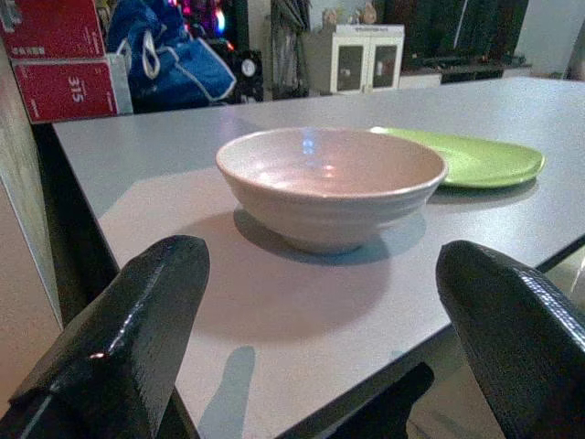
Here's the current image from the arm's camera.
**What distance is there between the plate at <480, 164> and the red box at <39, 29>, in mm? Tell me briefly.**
Roughly 762 millimetres.

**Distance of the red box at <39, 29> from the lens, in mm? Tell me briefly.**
657 millimetres.

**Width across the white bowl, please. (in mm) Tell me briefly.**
My estimate is 122 millimetres.

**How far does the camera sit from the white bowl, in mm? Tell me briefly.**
Close to 326 millimetres.

